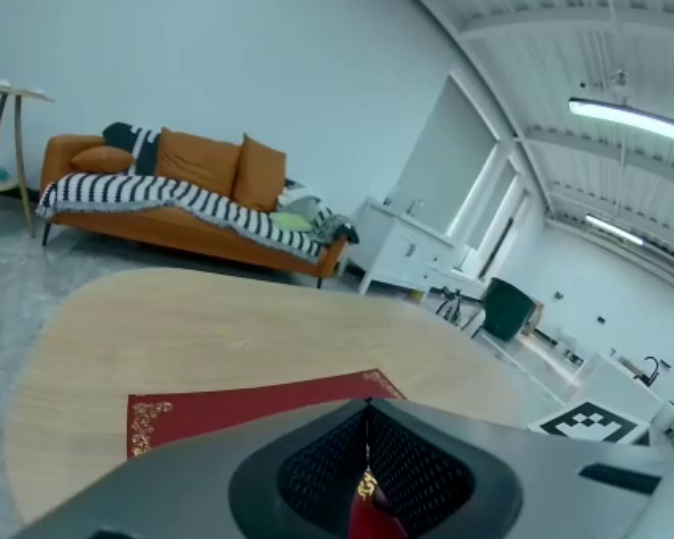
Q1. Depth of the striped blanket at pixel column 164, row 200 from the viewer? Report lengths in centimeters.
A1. Depth: 101.8 centimeters.

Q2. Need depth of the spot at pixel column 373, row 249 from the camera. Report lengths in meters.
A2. Estimated at 2.070 meters.

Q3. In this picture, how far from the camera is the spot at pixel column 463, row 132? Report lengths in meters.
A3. 2.423 meters, roughly.

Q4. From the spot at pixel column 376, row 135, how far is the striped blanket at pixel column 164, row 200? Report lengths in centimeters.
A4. Roughly 175.2 centimeters.

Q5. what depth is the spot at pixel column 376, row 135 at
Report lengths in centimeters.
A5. It's 198.2 centimeters away.

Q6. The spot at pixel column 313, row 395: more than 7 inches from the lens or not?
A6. Yes.

